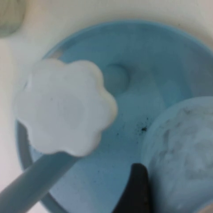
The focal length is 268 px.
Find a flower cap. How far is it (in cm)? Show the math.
Pixel: (64, 108)
Opposite edges: (36, 150), (94, 63)
Size in pixels = sqrt((94 - 36)^2 + (150 - 63)^2) = 105 px
True size: about 3.4 cm
Distance from the camera = focal length * true size / size in pixels = 268 * 3.4 / 105 = 8.7 cm
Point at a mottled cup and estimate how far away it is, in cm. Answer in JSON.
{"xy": [199, 151], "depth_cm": 9.0}
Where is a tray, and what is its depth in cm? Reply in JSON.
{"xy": [155, 49], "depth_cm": 20.9}
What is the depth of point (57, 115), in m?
0.09
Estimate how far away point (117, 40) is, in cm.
21.2
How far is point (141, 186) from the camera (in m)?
0.10
